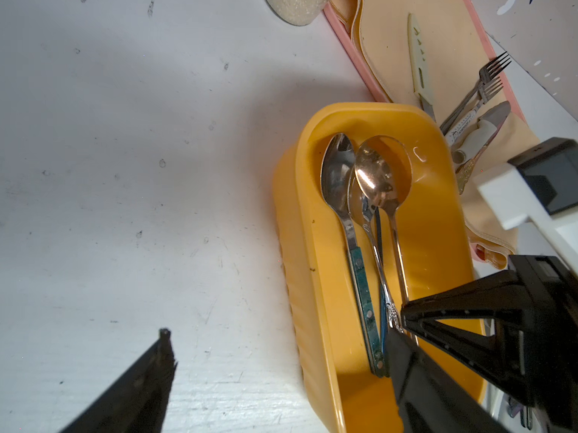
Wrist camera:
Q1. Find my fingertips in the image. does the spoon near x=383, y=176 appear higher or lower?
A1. higher

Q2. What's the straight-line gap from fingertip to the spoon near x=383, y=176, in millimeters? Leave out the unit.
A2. 178

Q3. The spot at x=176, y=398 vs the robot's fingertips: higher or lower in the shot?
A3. lower

